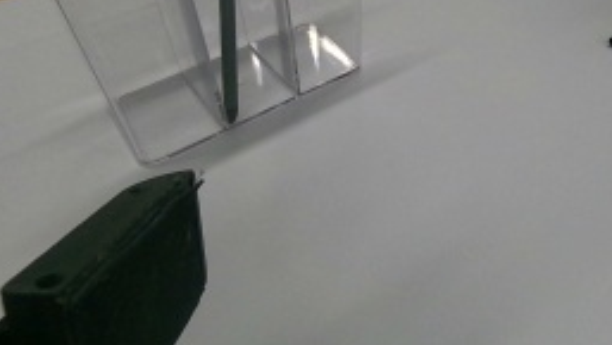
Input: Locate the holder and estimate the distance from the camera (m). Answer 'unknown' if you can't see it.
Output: (155, 22), 0.205m
